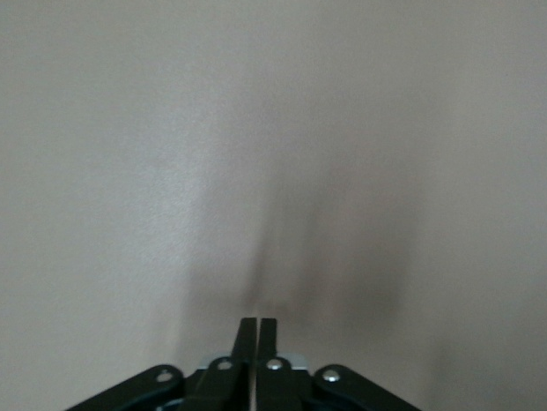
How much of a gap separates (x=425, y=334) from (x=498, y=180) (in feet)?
0.330

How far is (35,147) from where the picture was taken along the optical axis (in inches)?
7.11

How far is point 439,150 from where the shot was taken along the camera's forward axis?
0.196 metres

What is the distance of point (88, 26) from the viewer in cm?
18.3

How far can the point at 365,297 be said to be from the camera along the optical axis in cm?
19.2

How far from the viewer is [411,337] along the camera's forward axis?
194 mm

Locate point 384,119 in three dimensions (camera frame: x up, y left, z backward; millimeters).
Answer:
(49, -64, -194)

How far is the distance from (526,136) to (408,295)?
0.389 ft

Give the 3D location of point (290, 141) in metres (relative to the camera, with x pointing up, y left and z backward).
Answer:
(0.036, -0.009, -0.190)

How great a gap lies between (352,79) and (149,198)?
0.429 feet

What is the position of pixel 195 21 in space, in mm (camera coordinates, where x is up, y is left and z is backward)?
(101, 43, -187)

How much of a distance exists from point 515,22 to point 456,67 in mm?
46

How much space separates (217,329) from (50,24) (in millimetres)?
185

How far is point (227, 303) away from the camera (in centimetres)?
18.7

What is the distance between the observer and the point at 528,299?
7.83 inches

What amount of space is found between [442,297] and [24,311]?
9.03 inches

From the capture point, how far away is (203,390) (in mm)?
100

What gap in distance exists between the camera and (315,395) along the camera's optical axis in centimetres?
10.7
